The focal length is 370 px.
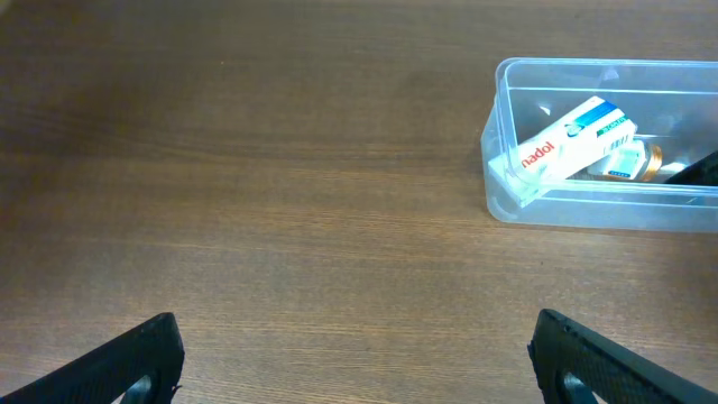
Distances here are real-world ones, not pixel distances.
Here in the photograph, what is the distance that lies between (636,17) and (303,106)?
469 millimetres

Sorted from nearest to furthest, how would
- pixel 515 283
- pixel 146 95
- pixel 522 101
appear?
pixel 515 283 < pixel 522 101 < pixel 146 95

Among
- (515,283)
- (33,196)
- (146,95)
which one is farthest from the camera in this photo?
(146,95)

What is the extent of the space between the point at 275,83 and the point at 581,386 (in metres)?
0.444

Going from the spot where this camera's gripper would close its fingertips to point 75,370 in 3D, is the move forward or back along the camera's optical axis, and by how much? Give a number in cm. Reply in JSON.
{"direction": "back", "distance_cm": 3.0}

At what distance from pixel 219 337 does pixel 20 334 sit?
18.1 centimetres

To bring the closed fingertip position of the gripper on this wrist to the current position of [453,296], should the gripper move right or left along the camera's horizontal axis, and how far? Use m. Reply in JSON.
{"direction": "right", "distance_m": 0.088}

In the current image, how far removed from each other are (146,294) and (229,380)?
0.116m

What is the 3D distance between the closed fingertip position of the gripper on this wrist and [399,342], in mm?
243

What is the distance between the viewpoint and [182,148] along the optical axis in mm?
412

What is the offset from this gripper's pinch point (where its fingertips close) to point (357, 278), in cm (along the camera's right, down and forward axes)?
(-0.1, 3.8, 24.8)

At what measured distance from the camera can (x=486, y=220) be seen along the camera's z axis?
367 millimetres

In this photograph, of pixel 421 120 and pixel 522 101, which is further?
pixel 421 120

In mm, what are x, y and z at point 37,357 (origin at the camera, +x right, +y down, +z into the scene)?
(-284, 136, 318)

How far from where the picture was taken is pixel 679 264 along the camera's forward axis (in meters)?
0.343

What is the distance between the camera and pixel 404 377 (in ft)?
1.006

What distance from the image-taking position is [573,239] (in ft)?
1.168

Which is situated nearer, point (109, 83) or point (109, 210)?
point (109, 210)

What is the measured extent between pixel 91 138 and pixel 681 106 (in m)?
0.638

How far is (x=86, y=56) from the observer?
0.480m

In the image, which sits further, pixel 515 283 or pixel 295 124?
pixel 295 124

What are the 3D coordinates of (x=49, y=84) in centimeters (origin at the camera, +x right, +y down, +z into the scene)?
(-39.5, -15.1, 45.9)

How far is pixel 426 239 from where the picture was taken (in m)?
0.359

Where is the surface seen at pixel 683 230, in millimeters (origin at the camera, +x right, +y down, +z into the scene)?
(319, 27, 354)

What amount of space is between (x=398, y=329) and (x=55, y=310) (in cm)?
31.9

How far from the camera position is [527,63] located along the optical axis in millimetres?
324

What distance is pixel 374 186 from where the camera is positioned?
0.386 m
